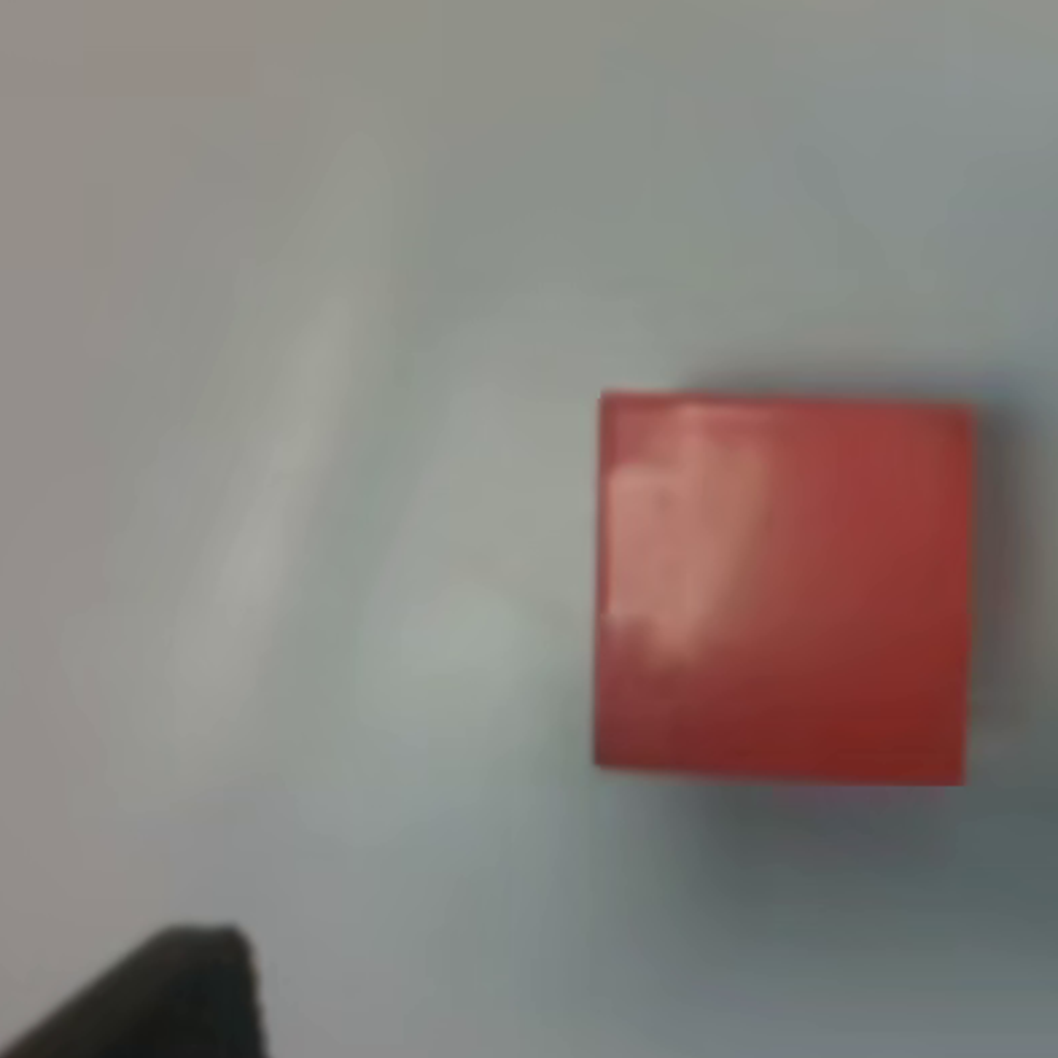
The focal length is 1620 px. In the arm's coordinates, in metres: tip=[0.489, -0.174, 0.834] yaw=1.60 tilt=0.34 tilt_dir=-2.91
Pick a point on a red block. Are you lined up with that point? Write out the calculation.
Red block: pixel (784, 590)
Spot straight below the gripper: (852, 775)
Offset right in the image ≈ -0.006 m
Offset up in the image ≈ 0.027 m
Image right, in the arm's axes = (cos(yaw), sin(yaw)) = (cos(1.60), sin(1.60)) = (-0.029, 1.000)
Image up, in the arm's axes = (-sin(yaw), cos(yaw)) = (-1.000, -0.029)
Move = offset right * image right + offset up * image up = -0.006 * (-0.029, 1.000) + 0.027 * (-1.000, -0.029) = (-0.027, -0.007) m
Goal = tip + move = (0.489, -0.174) + (-0.027, -0.007) = (0.462, -0.181) m
Length of the move = sqrt((-0.027)^2 + (-0.007)^2) = 0.028 m
Lined up (within 0.02 m)? 0.028 >= 0.02, so no
